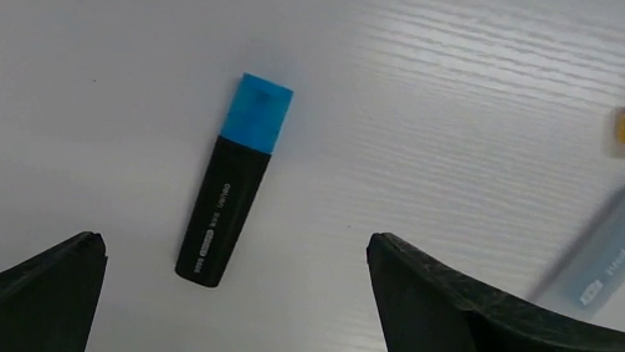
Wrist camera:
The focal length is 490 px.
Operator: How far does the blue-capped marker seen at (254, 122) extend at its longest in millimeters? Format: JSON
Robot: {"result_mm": 102}
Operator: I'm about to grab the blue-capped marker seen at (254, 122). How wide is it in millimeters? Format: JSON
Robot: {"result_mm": 25}
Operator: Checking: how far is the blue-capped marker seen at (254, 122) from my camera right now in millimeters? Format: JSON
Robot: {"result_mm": 227}
